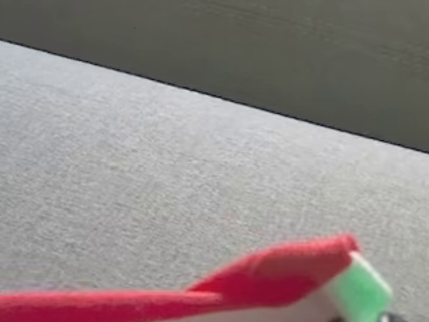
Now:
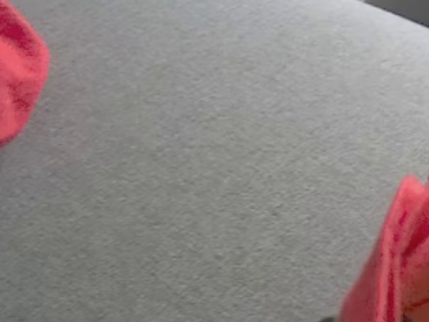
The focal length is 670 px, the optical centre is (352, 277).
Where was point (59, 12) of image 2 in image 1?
out of view
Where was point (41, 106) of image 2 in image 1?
out of view
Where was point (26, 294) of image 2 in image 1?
out of view
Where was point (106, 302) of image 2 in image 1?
out of view
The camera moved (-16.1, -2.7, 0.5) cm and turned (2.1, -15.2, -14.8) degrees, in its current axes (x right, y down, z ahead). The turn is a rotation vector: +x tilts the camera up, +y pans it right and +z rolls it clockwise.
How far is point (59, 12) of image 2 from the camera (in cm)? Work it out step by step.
Match in image 1: out of view, so can't triangulate
Depth ≈ 33.0 cm
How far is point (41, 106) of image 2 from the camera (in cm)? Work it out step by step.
Match in image 1: out of view, so can't triangulate
Depth ≈ 28.0 cm
